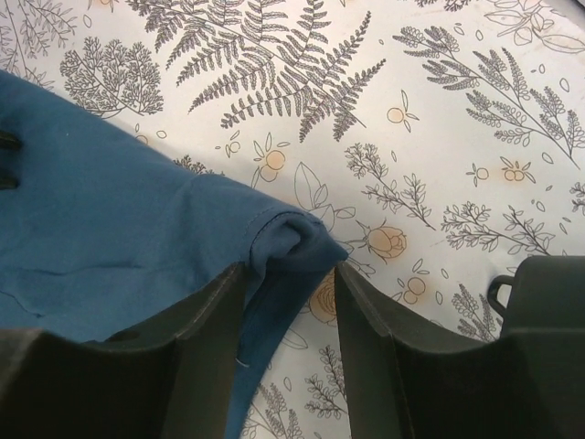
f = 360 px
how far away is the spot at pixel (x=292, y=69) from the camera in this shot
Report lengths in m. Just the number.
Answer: 0.196
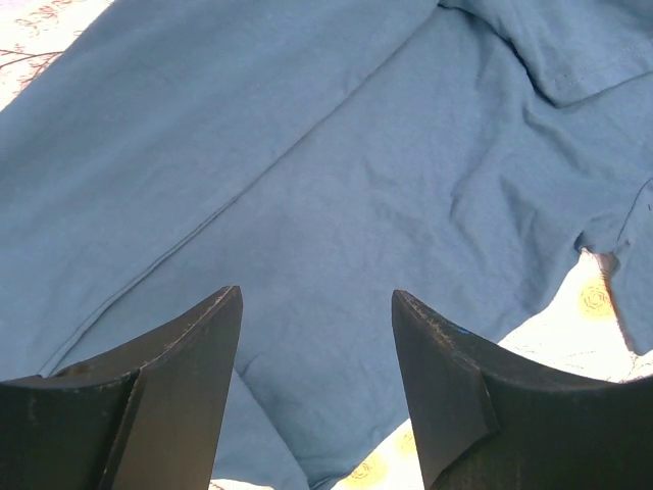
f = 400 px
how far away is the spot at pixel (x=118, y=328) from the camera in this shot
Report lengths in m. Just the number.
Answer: 0.273
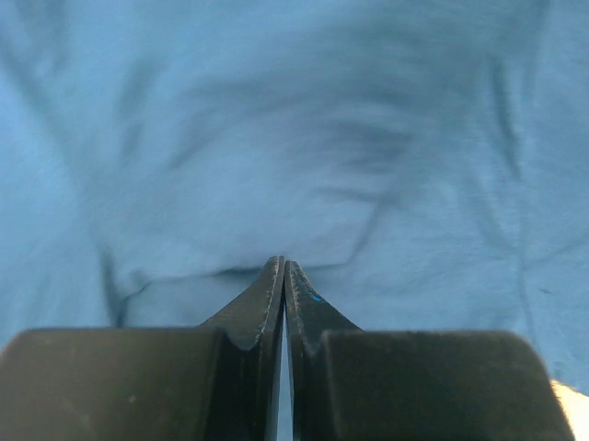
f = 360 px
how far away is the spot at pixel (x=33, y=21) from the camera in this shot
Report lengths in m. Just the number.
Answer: 0.160
